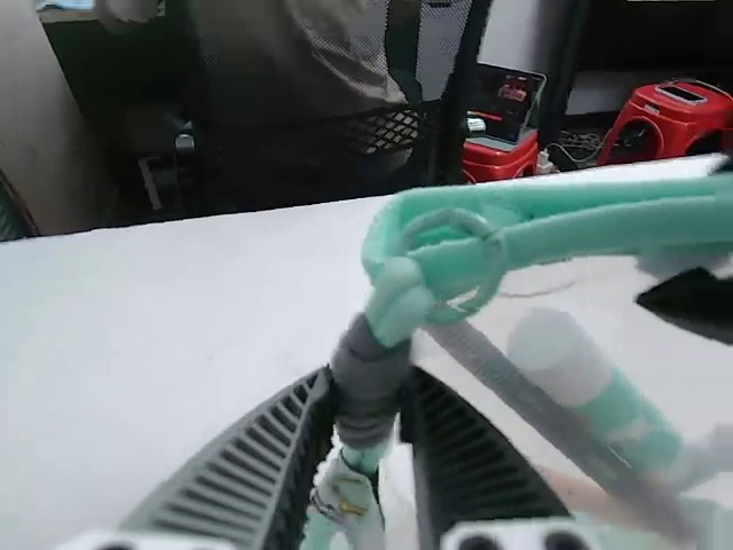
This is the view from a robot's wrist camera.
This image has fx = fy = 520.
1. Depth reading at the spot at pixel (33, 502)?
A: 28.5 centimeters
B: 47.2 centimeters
A
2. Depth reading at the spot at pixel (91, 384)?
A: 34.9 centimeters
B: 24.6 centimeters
A
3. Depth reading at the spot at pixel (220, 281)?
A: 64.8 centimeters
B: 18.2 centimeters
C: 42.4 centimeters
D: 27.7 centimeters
C
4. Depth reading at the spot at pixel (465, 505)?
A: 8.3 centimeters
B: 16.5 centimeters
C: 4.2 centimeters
A
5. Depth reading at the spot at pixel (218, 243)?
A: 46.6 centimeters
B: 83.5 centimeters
A
